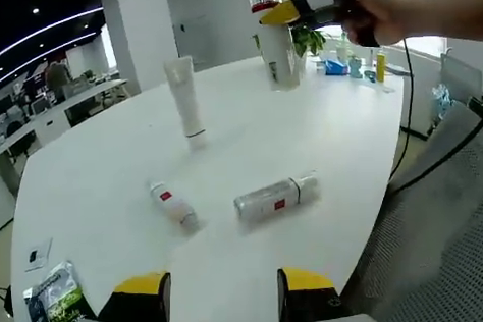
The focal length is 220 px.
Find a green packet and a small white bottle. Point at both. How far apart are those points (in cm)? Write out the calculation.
Green packet: pixel (58, 301), depth ≈ 18.7 cm
Small white bottle: pixel (255, 206), depth ≈ 25.6 cm
Offset across the image ≈ 29.1 cm
Depth offset = 25.6 − 18.7 = 6.9 cm
Straight-line distance = √(offset across the image² + depth offset²) = √(29.1² + 6.9²) = 29.9 cm
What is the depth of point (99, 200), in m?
0.35
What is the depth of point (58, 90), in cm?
252.4
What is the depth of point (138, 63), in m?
2.27
